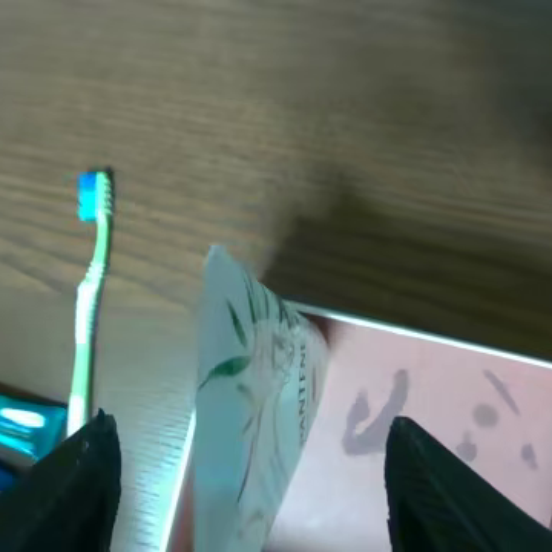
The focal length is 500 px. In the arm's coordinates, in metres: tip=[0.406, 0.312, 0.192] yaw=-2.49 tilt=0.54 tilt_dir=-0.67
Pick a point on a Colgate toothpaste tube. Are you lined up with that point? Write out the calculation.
Colgate toothpaste tube: pixel (20, 423)
Where the gripper would land: (303, 365)
Gap right in the picture ≈ -0.171 m
Gap up in the picture ≈ -0.037 m
Picture right, in the arm's axes = (cos(yaw), sin(yaw)) = (cos(-2.49), sin(-2.49)) = (-0.795, -0.606)
Picture up, in the arm's axes = (-sin(yaw), cos(yaw)) = (0.606, -0.795)
Move = gap right × picture right + gap up × picture up = -0.171 × (-0.795, -0.606) + (-0.037) × (0.606, -0.795) = (0.114, 0.133) m
Target = tip + move = (0.406, 0.312) + (0.114, 0.133) = (0.520, 0.445) m
Length of the move = √(0.114² + 0.133²) = 0.175 m
Lined up (within 0.02 m)? 0.175 ≥ 0.02, so no
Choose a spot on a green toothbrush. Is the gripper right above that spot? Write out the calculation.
Green toothbrush: pixel (95, 184)
Where the gripper would land: (303, 365)
Gap right in the picture ≈ -0.127 m
Gap up in the picture ≈ 0.108 m
Picture right, in the arm's axes = (cos(yaw), sin(yaw)) = (cos(-2.49), sin(-2.49)) = (-0.795, -0.606)
Picture up, in the arm's axes = (-sin(yaw), cos(yaw)) = (0.606, -0.795)
Move = gap right × picture right + gap up × picture up = -0.127 × (-0.795, -0.606) + 0.108 × (0.606, -0.795) = (0.166, -0.009) m
Target = tip + move = (0.406, 0.312) + (0.166, -0.009) = (0.572, 0.303) m
Length of the move = √(0.166² + (-0.009)²) = 0.166 m
Lined up (within 0.02 m)? 0.166 ≥ 0.02, so no
